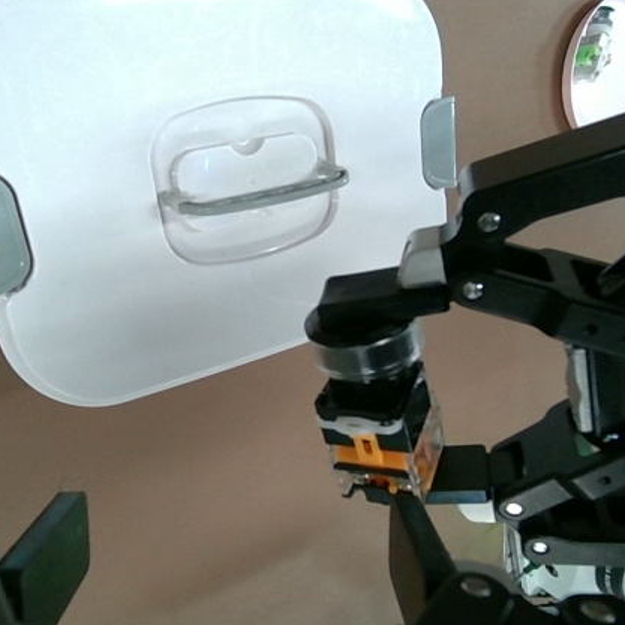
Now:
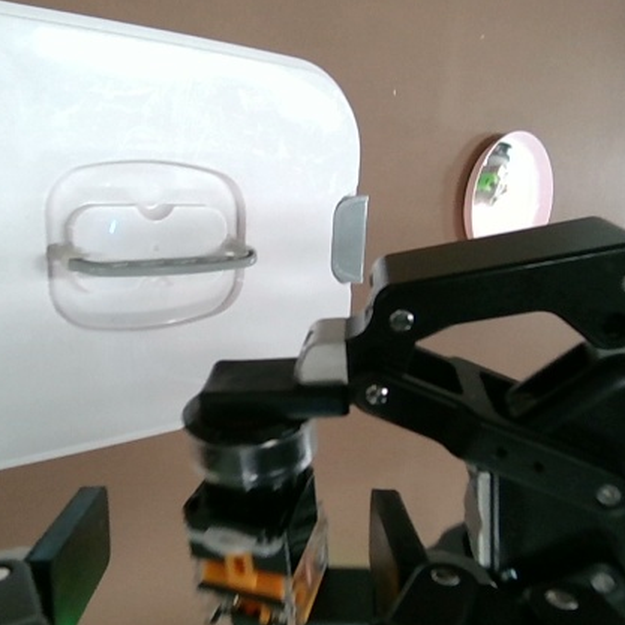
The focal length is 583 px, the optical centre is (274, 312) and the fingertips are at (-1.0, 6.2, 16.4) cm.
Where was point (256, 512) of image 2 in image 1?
[376, 401]
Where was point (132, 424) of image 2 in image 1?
[252, 346]
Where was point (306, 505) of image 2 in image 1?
[419, 392]
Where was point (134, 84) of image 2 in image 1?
[212, 27]
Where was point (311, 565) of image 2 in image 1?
[428, 444]
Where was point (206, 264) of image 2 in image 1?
[301, 190]
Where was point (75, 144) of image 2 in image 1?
[168, 95]
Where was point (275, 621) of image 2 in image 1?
[402, 490]
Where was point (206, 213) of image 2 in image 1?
[295, 140]
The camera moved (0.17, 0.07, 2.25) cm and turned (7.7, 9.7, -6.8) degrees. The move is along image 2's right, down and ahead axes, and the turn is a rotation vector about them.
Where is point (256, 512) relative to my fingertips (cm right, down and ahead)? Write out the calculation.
Match in image 1: (376, 401)
Lens distortion: small
Without the rotation = (376, 401) rotated by (-7.7, -9.7, 6.8) degrees = (262, 487)
Parallax in y = 487 - 512 = -25 px
Pixels from centre = 487 - 312 = 175 px
Depth = (focal length × move down - pixels from centre × move ahead) / parallax = (583 × 0.07 - 175 × 2.25) / (-25) = (40.81 - 393.75) / (-25) = -352.94 / (-25) = 14.1 cm
Right of the camera = (x - centre x) × depth / focal length = (256 - 274) × 14.1 / 583 = -0.4 cm
Down from the camera = (y - centre y) × depth / focal length = (512 - 312) × 14.1 / 583 = 4.8 cm
Offset = (right, down, depth) - fingertips = (-0.4, 4.8, 14.1) - (-1.0, 6.2, 16.4) = (0.6, -1.4, -2.3) cm
Would closing now pinch that exact spot? maybe
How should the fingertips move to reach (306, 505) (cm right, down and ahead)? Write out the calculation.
Match in image 1: (419, 392)
Lens distortion: small
Without the rotation = (419, 392) rotated by (-7.7, -9.7, 6.8) degrees = (305, 482)
Parallax in y = 482 - 505 = -23 px
Pixels from centre = 482 - 312 = 170 px
Depth = (focal length × move down - pixels from centre × move ahead) / parallax = (583 × 0.07 - 170 × 2.25) / (-23) = (40.81 - 382.5) / (-23) = -341.69 / (-23) = 14.9 cm
Right of the camera = (x - centre x) × depth / focal length = (306 - 274) × 14.9 / 583 = 0.8 cm
Down from the camera = (y - centre y) × depth / focal length = (505 - 312) × 14.9 / 583 = 4.9 cm
Offset = (right, down, depth) - fingertips = (0.8, 4.9, 14.9) - (-1.0, 6.2, 16.4) = (1.8, -1.3, -1.5) cm
Would closing now pinch that exact spot? maybe
